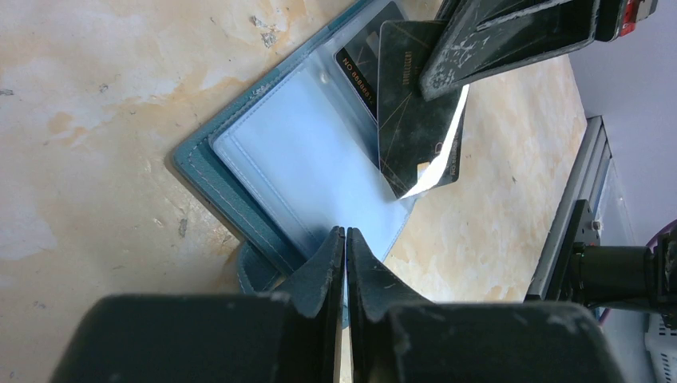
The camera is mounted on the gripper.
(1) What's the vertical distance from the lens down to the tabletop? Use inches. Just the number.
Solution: 4.9
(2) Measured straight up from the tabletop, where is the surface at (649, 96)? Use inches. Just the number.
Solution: 2.5
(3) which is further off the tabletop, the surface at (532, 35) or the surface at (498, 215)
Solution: surface at (532, 35)
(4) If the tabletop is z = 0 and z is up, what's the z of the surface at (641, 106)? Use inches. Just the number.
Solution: 2.0
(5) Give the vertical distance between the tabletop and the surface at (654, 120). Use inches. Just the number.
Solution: 2.5
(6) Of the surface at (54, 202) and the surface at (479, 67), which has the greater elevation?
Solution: surface at (479, 67)
